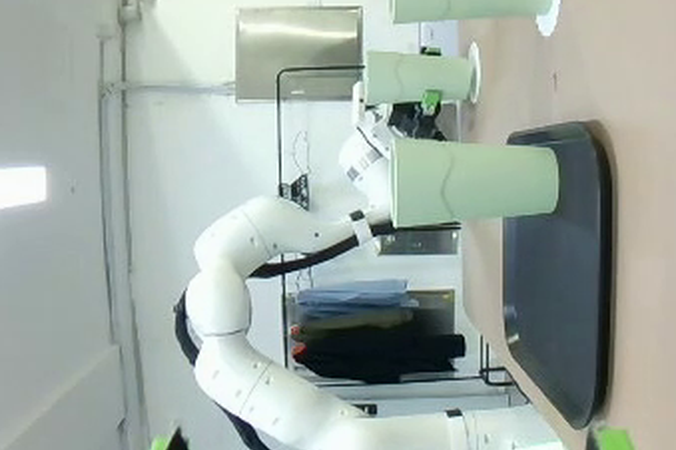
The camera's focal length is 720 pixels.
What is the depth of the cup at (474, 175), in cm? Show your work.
Real size ≈ 6.9 cm
Opposite edges: (474, 144), (474, 218)
Size in the image = 218 - 144 = 74 px
Distance from the camera = focal length × real size / size in the image = 720 × 6.9 / 74 = 67.1 cm
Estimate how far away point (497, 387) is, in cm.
446.1
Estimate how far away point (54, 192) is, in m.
3.434
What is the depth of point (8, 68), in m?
2.851
